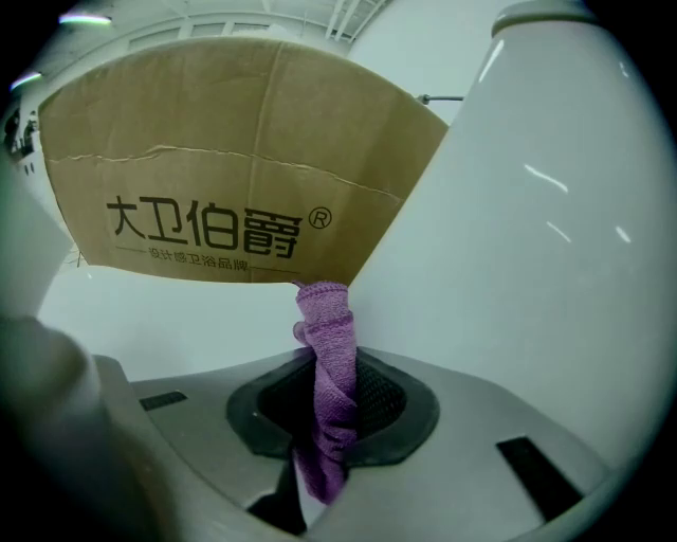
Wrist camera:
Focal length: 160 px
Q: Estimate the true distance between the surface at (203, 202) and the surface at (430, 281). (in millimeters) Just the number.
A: 254
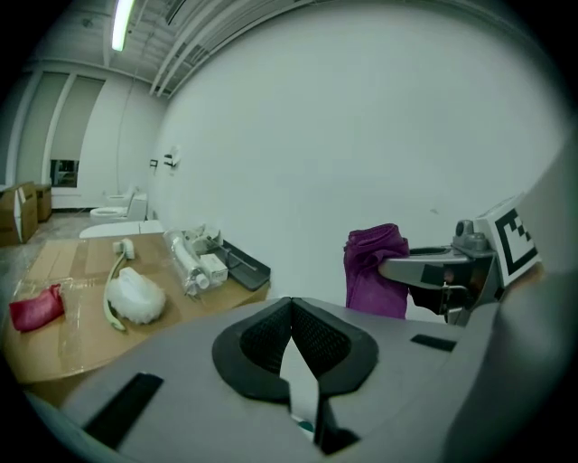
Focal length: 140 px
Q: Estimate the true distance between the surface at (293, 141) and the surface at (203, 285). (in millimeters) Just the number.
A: 548
